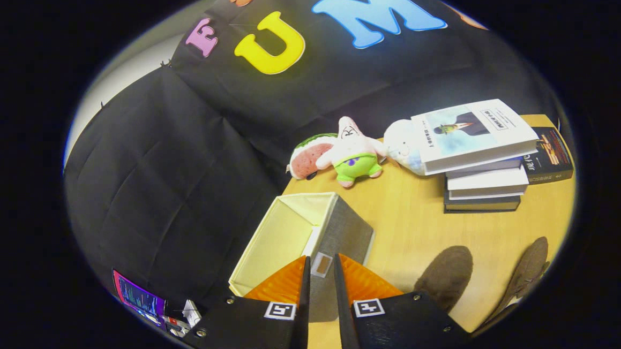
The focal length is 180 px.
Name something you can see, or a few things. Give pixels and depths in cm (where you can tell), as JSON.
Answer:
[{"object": "wooden tabletop", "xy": [414, 228], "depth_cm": 29.6}, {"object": "dark book", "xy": [550, 156]}, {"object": "storage box", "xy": [317, 233]}]

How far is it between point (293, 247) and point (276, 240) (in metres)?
0.058

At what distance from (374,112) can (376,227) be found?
0.454m

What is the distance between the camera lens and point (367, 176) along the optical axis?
1.690 feet

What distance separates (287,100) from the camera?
27.71 inches

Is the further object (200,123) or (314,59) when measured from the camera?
(200,123)

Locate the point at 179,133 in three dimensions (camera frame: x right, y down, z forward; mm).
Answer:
(-795, -304, 817)

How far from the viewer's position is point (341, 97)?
58.7 centimetres

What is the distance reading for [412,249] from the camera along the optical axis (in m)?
0.266

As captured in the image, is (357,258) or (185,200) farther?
(185,200)

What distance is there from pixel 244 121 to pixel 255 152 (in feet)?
0.979

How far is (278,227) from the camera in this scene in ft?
1.314

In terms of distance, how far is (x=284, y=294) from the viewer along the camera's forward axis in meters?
0.078

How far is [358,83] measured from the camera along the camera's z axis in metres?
0.511

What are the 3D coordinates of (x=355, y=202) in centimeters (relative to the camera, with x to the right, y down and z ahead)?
(12.4, 8.9, 47.0)

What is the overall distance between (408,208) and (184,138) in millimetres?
1151

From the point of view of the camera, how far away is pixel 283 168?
1.176 m

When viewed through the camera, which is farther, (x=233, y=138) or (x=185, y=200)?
(x=233, y=138)
